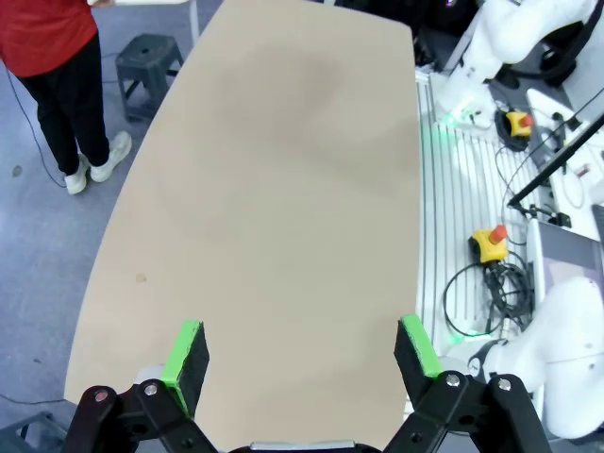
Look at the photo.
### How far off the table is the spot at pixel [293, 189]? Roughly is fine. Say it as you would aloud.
Zero centimetres.

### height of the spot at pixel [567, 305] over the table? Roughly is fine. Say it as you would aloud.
Twenty-three centimetres.

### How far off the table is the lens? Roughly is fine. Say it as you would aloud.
Fifty-eight centimetres.

